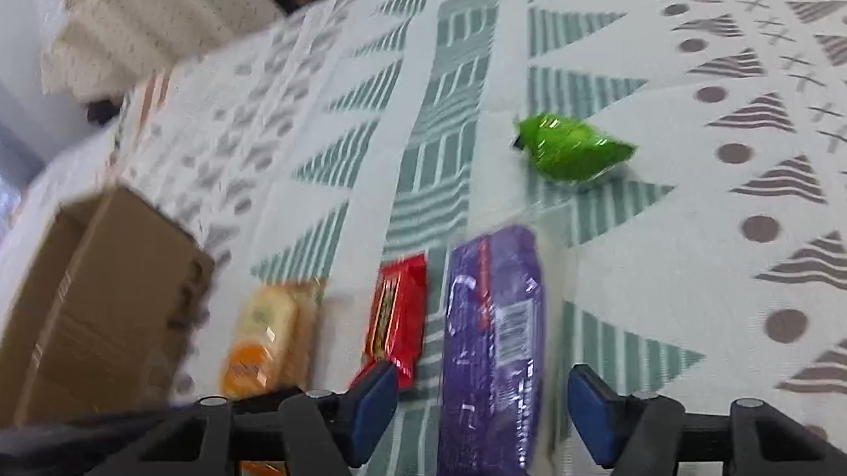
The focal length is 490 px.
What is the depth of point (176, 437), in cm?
7.3
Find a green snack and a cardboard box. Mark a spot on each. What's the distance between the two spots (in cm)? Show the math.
Green snack: pixel (566, 149), depth: about 21.3 cm
Cardboard box: pixel (116, 283), depth: about 22.8 cm
Difference in the image plane: about 26.3 cm
Depth difference = 22.8 - 21.3 = 1.5 cm
Distance = sqrt(difference in the image plane^2 + depth difference^2) = sqrt(26.3^2 + 1.5^2) = 26.3 cm
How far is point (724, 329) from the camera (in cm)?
16.8
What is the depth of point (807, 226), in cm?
17.5
